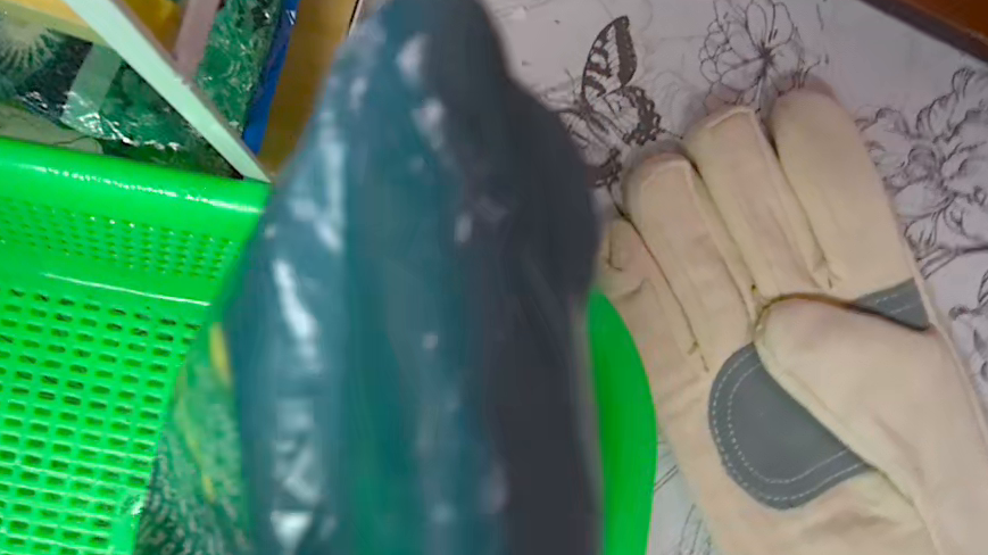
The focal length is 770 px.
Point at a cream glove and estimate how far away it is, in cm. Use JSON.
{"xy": [820, 412], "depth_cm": 33.8}
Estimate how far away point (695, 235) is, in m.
0.345
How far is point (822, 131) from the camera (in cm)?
34.4
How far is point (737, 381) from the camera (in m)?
0.342
